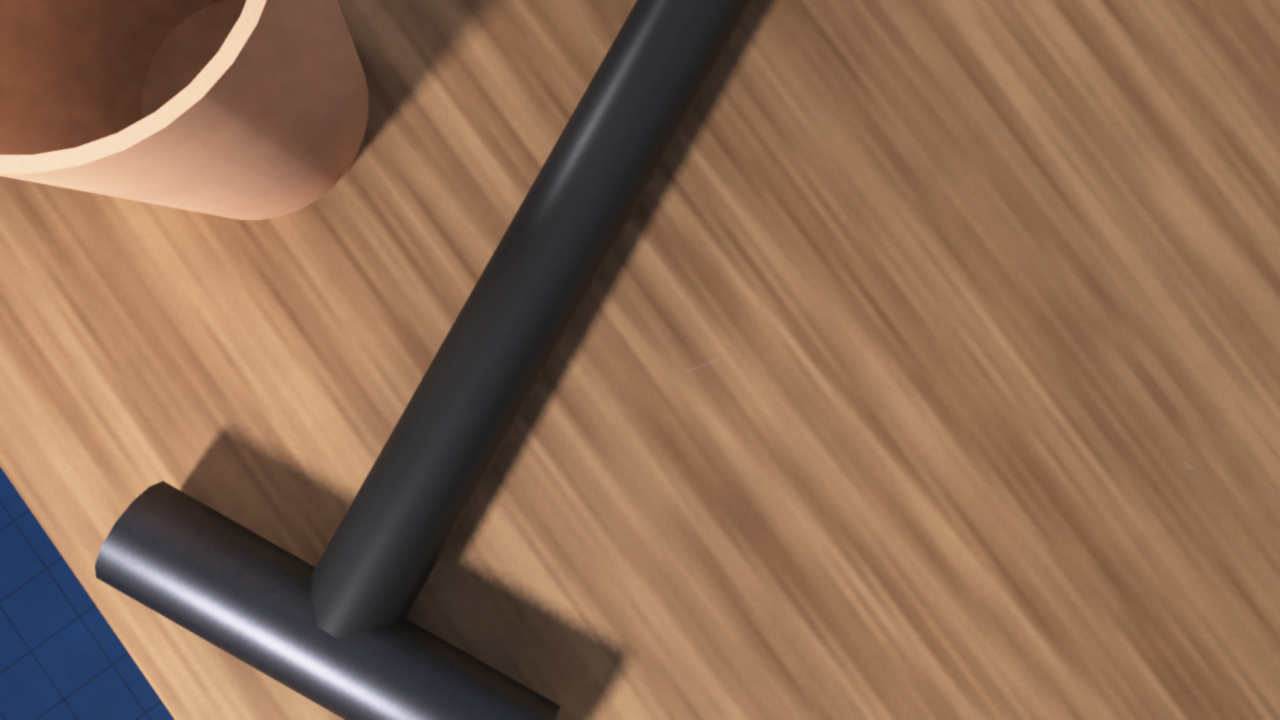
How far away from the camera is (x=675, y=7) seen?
262 millimetres

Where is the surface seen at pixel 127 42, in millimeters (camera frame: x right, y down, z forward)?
(-126, -78, 273)

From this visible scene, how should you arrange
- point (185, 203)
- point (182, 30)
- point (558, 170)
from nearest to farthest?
point (185, 203) < point (558, 170) < point (182, 30)

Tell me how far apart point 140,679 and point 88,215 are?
3.179ft

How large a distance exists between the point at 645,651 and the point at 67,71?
0.193 meters

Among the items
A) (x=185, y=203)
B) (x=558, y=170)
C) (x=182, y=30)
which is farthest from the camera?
(x=182, y=30)

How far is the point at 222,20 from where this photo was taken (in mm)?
284

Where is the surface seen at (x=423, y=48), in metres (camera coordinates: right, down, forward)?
(-0.056, -0.081, 0.288)

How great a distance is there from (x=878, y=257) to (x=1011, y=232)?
3.5 centimetres

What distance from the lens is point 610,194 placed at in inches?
10.30

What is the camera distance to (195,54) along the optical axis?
284mm

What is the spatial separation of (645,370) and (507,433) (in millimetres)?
40

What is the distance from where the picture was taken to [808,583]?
27.9 centimetres

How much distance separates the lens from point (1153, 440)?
281mm

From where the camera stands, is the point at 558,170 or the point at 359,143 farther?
the point at 359,143

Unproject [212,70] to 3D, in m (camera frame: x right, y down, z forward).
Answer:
(-0.068, -0.046, 0.178)

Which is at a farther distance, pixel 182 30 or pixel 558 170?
pixel 182 30

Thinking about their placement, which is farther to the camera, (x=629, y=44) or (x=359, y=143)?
(x=359, y=143)

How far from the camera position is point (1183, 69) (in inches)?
11.30

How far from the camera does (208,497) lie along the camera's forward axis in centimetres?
28.1

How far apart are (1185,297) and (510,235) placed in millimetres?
172

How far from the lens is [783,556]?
0.280 m

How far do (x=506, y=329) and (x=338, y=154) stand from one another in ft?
0.200
